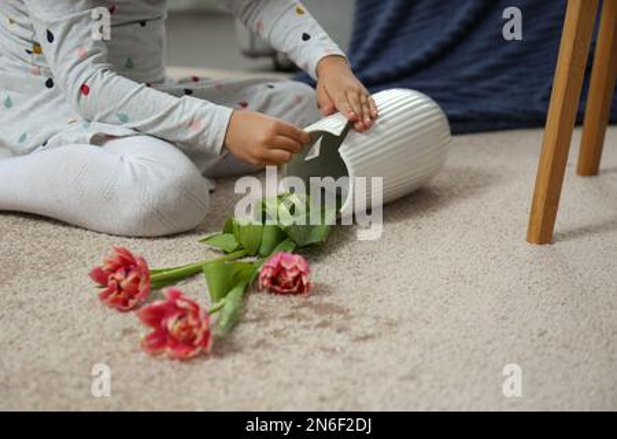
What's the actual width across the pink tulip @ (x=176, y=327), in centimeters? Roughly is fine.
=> 7 centimeters.
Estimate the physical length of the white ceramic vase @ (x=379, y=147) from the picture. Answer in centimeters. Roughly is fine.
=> 19 centimeters.
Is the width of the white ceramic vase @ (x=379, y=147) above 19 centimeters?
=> No.
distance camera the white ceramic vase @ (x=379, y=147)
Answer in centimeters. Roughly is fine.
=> 126 centimeters.
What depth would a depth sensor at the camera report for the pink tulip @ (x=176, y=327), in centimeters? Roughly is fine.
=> 98 centimeters.
